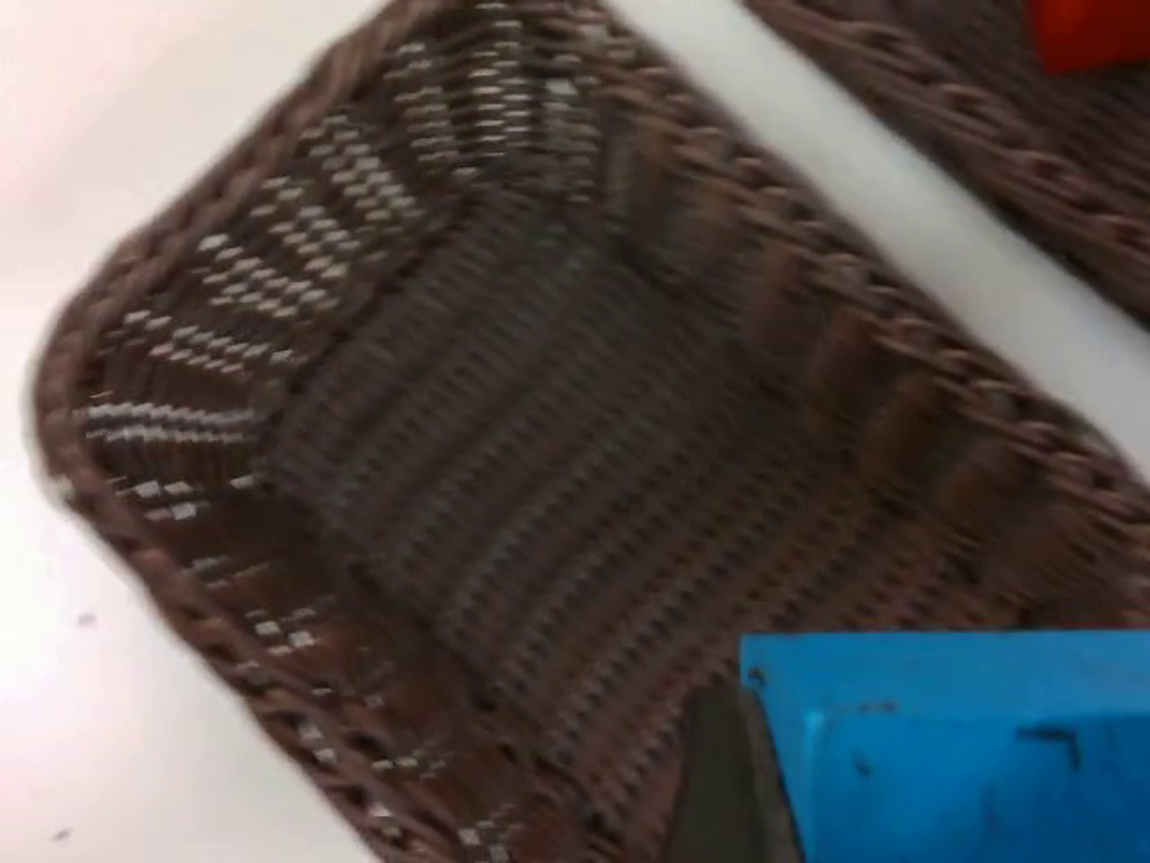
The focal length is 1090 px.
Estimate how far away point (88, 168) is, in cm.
35.8
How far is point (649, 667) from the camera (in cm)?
30.9
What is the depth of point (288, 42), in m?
0.359
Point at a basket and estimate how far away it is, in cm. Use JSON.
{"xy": [496, 396], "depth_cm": 32.4}
